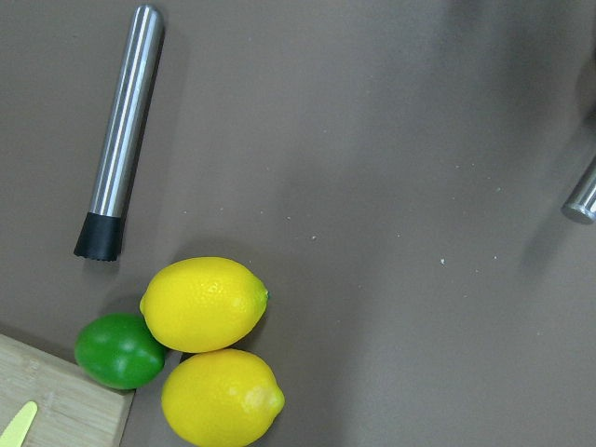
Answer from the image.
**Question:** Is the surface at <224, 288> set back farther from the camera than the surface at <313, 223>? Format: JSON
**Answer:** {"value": false}

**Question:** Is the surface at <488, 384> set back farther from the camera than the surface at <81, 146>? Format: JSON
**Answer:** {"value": false}

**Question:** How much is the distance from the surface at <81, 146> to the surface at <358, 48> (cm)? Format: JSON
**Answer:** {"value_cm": 24.3}

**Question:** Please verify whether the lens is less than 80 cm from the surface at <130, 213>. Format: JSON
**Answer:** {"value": true}

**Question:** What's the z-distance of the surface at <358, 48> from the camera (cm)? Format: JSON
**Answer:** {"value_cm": 33.3}

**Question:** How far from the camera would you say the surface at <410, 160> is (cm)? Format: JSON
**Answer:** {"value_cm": 32.4}

